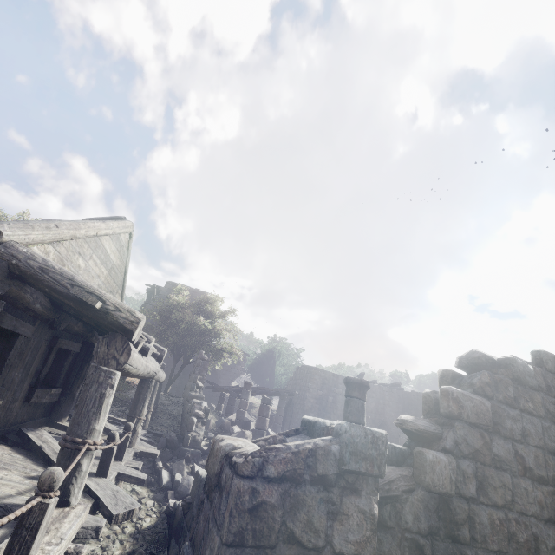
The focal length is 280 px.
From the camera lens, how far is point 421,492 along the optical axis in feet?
10.1

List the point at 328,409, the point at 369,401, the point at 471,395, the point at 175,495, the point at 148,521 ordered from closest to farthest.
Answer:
the point at 471,395, the point at 148,521, the point at 175,495, the point at 328,409, the point at 369,401

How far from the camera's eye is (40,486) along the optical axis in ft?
8.52

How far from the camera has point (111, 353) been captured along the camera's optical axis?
172 inches

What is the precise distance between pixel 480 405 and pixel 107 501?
5.58 meters

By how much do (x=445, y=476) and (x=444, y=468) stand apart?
0.25 ft

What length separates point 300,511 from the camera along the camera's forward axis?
2.31m

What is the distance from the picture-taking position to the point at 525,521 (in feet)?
11.2

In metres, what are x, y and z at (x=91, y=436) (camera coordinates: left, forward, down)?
(2.55, 3.80, 2.18)

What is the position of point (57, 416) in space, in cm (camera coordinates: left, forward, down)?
(578, 729, 366)

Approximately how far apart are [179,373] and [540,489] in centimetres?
1914

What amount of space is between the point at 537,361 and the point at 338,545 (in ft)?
15.2

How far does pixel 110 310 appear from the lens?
14.6 feet

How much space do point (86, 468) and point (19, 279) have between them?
10.5 ft

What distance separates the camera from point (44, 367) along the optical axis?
6328mm

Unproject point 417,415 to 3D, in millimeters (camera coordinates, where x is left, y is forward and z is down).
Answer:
(-12294, 24359, 12142)

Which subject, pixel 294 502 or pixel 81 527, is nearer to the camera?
pixel 294 502

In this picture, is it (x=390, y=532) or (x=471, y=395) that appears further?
(x=471, y=395)

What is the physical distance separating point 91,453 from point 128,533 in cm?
378

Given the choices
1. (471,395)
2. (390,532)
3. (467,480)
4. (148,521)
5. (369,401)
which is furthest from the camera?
(369,401)

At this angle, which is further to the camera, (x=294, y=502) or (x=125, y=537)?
(x=125, y=537)

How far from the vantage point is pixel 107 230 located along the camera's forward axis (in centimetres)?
770

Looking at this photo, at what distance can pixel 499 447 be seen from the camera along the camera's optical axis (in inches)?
143
